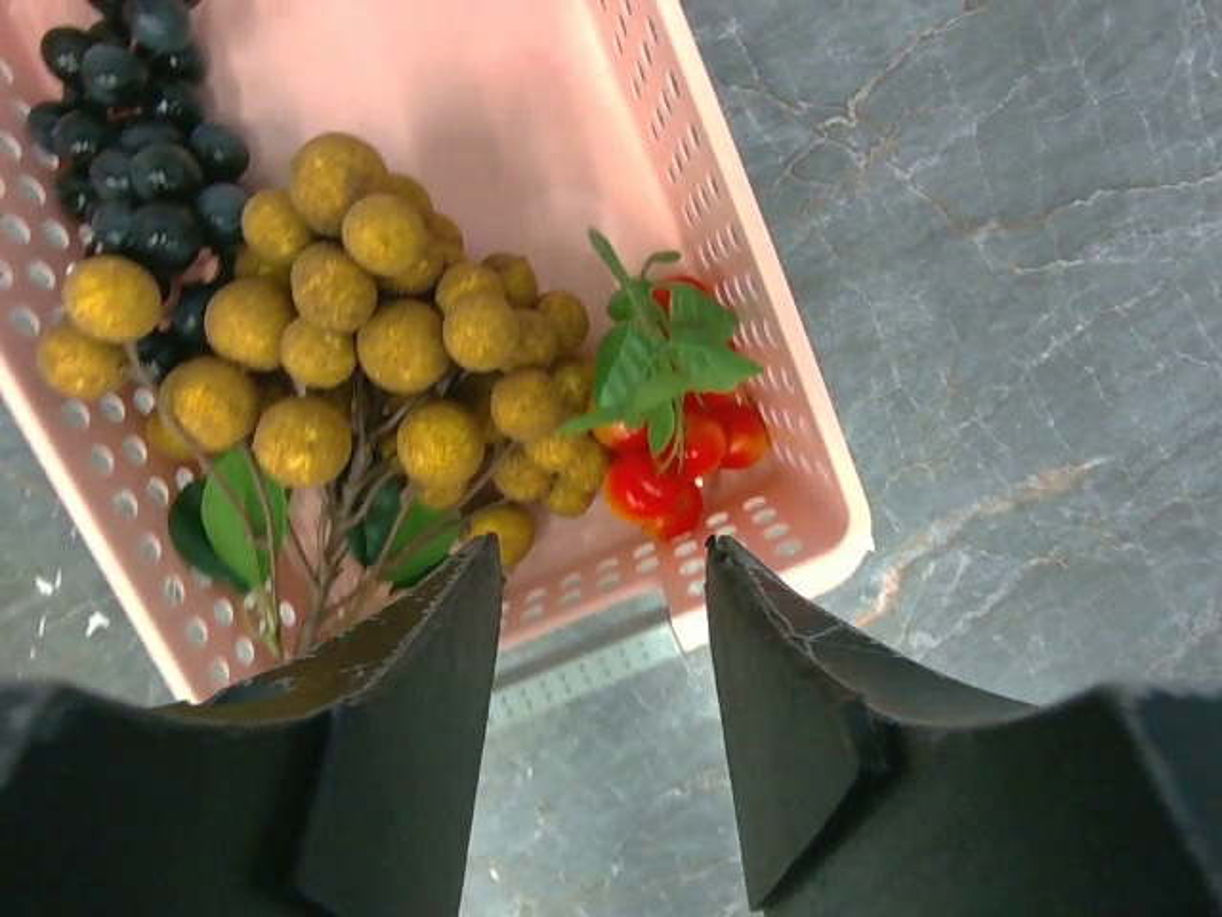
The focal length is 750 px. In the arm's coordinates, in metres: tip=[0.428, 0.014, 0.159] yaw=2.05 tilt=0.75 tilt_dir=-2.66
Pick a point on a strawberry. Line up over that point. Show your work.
Strawberry: at (678, 449)
Spot straight below the gripper: (603, 468)
Gap right in the image ≈ 0.024 m
Gap up in the image ≈ 0.007 m
Image right, in the arm's axes = (cos(yaw), sin(yaw)) = (cos(2.05), sin(2.05)) = (-0.461, 0.887)
Image up, in the arm's axes = (-sin(yaw), cos(yaw)) = (-0.887, -0.461)
Move = gap right × image right + gap up × image up = 0.024 × (-0.461, 0.887) + 0.007 × (-0.887, -0.461) = (-0.017, 0.018) m
New position = tip + move = (0.428, 0.014) + (-0.017, 0.018) = (0.411, 0.032) m
Length of the move = √((-0.017)² + 0.018²) = 0.025 m
Lined up before the move (within 0.02 m)? 0.025 ≥ 0.02, so no
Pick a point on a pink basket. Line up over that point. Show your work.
Pink basket: at (755, 287)
Spot straight below the gripper: (603, 468)
Gap right in the image ≈ 0.043 m
Gap up in the image ≈ 0.057 m
Image right, in the arm's axes = (cos(yaw), sin(yaw)) = (cos(2.05), sin(2.05)) = (-0.461, 0.887)
Image up, in the arm's axes = (-sin(yaw), cos(yaw)) = (-0.887, -0.461)
Move = gap right × image right + gap up × image up = 0.043 × (-0.461, 0.887) + 0.057 × (-0.887, -0.461) = (-0.070, 0.012) m
New position = tip + move = (0.428, 0.014) + (-0.070, 0.012) = (0.358, 0.026) m
Length of the move = √((-0.070)² + 0.012²) = 0.071 m
Lined up before the move (within 0.02 m)? 0.071 ≥ 0.02, so no
